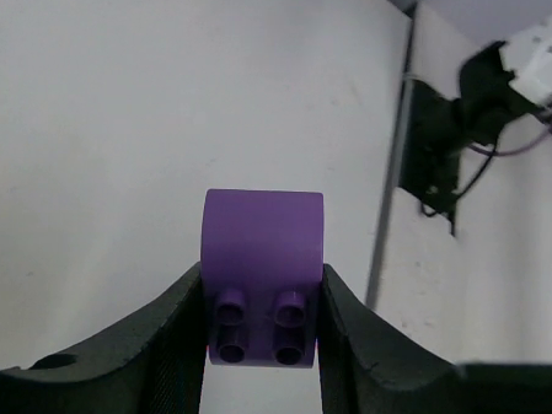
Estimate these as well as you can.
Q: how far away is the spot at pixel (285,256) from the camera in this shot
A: 12.1 cm
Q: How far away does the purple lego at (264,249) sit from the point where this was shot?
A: 12.1 cm
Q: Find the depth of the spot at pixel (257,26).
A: 55.6 cm
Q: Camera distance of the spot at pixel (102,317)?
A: 34.3 cm
